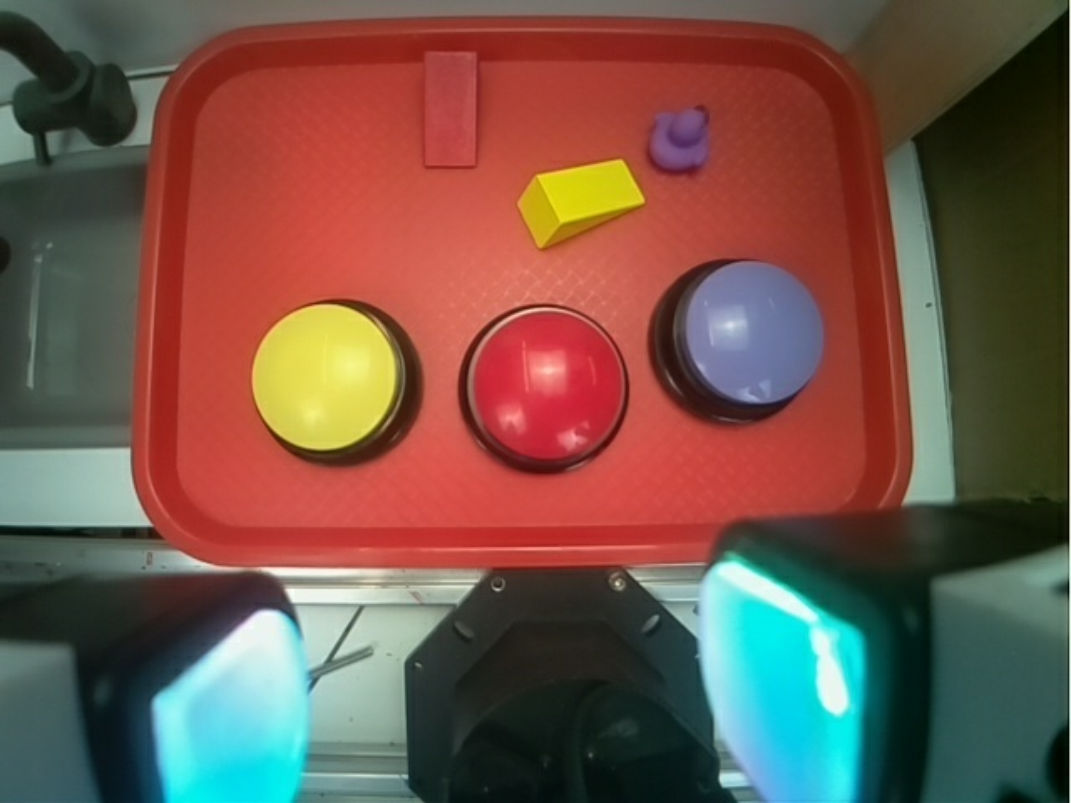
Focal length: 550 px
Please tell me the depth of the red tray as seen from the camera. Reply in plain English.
Around 28 centimetres.
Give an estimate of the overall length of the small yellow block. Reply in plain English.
Estimated 6 centimetres.
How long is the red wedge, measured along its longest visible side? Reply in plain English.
Best guess, 7 centimetres.
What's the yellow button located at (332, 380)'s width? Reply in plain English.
I'd say 7 centimetres.
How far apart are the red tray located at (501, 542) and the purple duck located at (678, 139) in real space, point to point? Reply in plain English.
It's about 23 centimetres.
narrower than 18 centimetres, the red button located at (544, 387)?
yes
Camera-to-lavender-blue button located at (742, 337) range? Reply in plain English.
The lavender-blue button located at (742, 337) sits about 26 centimetres away.
